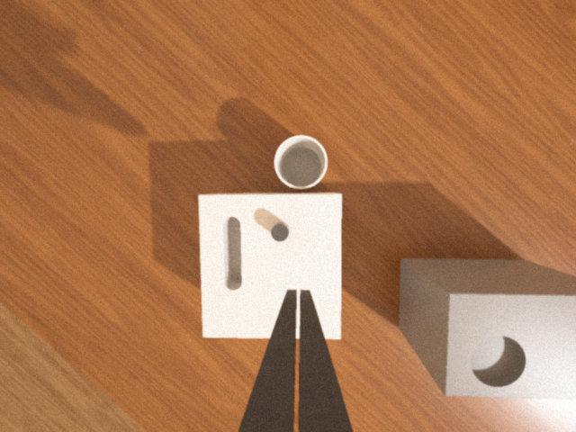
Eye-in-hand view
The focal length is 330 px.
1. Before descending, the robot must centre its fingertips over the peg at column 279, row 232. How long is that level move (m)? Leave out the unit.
0.021
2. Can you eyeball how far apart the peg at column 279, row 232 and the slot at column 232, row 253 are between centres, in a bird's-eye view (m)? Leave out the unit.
0.031
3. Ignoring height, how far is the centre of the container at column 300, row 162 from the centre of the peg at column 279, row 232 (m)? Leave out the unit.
0.040
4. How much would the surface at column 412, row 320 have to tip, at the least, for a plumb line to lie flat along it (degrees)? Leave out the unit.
0
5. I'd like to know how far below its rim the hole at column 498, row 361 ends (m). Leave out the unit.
0.007
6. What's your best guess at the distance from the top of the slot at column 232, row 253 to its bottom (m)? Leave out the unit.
0.015
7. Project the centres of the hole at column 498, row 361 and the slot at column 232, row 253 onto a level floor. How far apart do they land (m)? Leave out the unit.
0.142
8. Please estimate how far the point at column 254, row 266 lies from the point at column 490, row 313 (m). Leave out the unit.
0.121
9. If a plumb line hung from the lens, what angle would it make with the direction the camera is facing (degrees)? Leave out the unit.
5
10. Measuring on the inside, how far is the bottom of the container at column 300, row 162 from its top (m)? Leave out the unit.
0.043
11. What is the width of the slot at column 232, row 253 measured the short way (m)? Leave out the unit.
0.010
